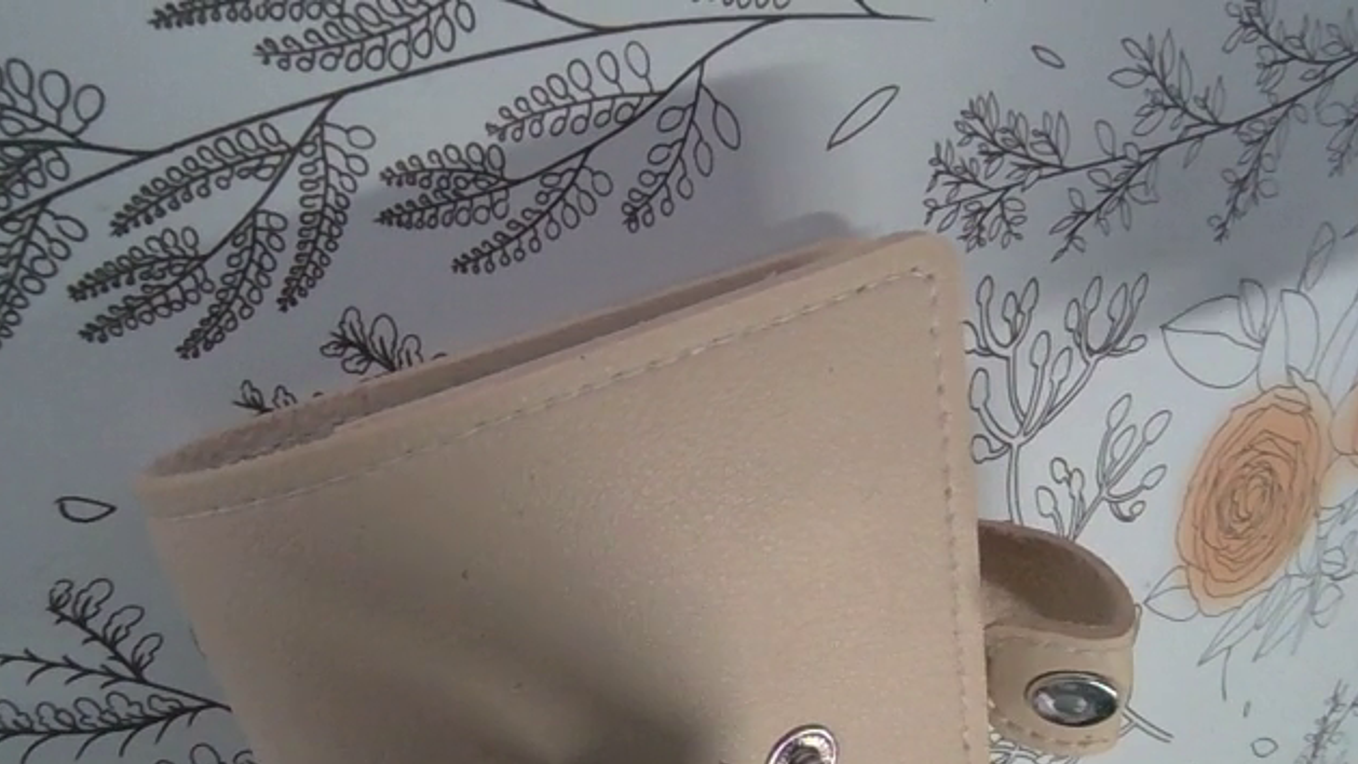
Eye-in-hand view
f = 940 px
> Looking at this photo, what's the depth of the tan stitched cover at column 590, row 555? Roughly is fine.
8 cm.
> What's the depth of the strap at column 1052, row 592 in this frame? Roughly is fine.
11 cm.
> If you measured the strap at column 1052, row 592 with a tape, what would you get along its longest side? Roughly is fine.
3 cm.
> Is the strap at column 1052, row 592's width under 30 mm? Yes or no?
Yes.
